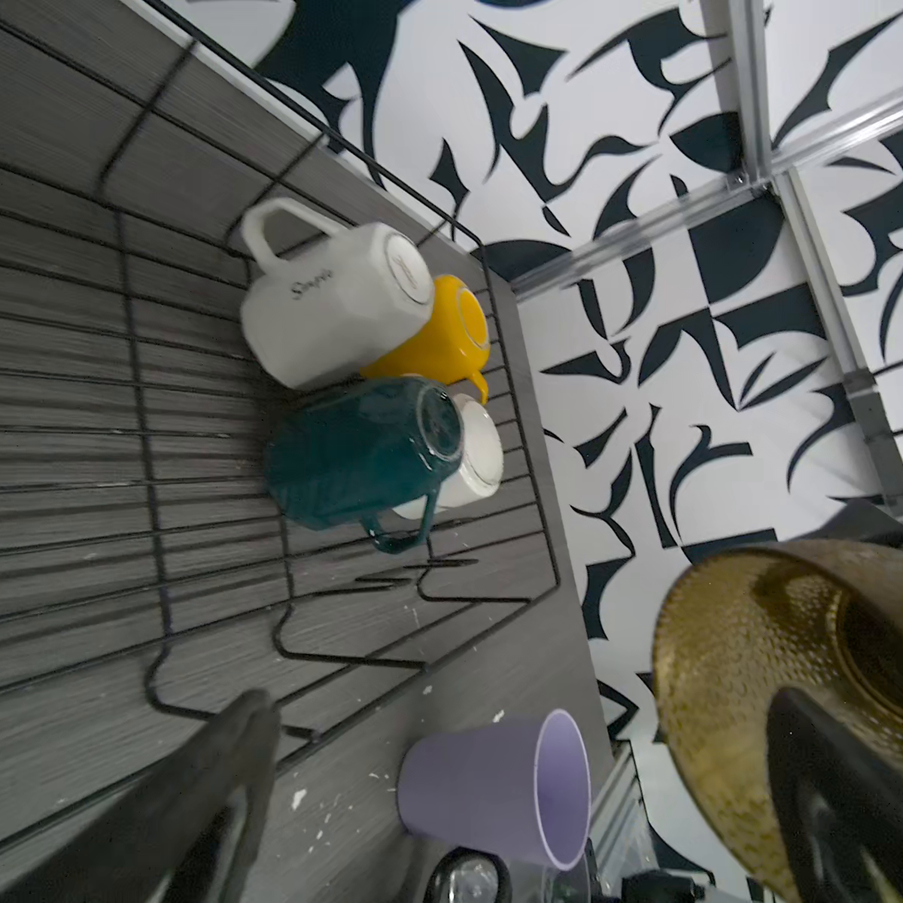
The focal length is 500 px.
Question: A curtain is raised over the photo from its bottom edge. Which of the lilac tumbler or the yellow mug at pixel <445, 352> gets covered first?
Answer: The lilac tumbler.

Question: If a banner gradually covered the image from the top down, which of the white mug at pixel <335, 305> or the lilac tumbler would be hidden first?
Answer: The white mug.

